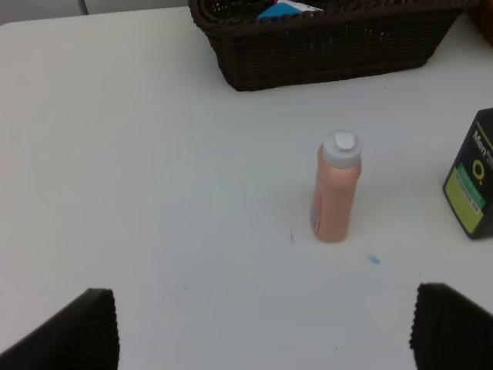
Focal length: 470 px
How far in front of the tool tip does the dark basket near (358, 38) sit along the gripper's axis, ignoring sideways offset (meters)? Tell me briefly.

0.415 metres ahead.

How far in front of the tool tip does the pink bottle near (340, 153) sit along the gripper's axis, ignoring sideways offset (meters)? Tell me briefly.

0.220 metres ahead.

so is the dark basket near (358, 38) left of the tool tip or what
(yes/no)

no

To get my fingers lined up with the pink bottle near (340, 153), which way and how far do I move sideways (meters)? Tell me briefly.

Best guess: 0.063 metres to the right.

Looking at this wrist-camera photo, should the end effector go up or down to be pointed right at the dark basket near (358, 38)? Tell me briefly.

In the picture, up.

